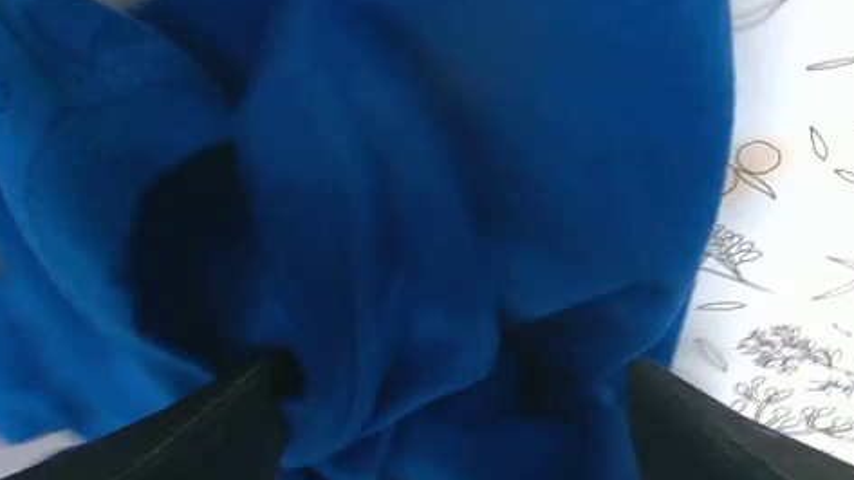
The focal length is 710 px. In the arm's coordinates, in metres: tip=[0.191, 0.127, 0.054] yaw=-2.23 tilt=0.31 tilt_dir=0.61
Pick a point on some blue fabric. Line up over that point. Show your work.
Blue fabric: at (407, 145)
Where the gripper would land: (456, 370)
Offset right in the picture: about -0.014 m
Offset up in the picture: about 0.043 m
Picture right, in the arm's axes = (cos(yaw), sin(yaw)) = (cos(-2.23), sin(-2.23)) = (-0.612, -0.790)
Picture up, in the arm's axes = (-sin(yaw), cos(yaw)) = (0.790, -0.612)
Move = offset right * picture right + offset up * picture up = -0.014 * (-0.612, -0.790) + 0.043 * (0.790, -0.612) = (0.043, -0.015) m
New position = tip + move = (0.191, 0.127) + (0.043, -0.015) = (0.234, 0.112) m
Length of the move = sqrt(0.043^2 + (-0.015)^2) = 0.046 m
Lined up before moving (within 0.02 m)? 0.046 >= 0.02, so no
